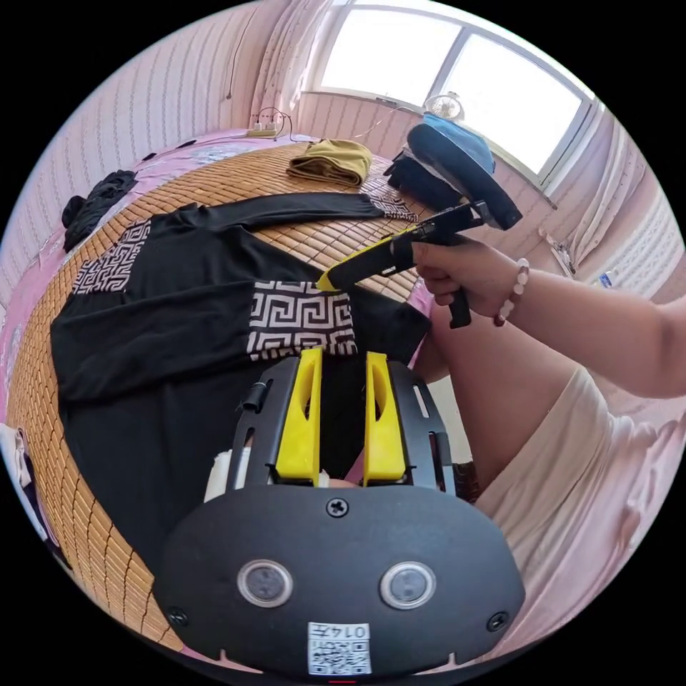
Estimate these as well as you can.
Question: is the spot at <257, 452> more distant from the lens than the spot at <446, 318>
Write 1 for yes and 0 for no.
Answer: 0

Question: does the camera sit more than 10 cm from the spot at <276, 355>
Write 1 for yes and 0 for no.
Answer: 1

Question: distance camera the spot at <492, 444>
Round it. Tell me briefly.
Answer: Roughly 20 cm.

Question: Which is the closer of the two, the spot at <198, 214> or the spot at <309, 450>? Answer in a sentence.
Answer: I'd say the spot at <309, 450>.

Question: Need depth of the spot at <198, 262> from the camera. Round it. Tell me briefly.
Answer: About 23 cm from the camera.

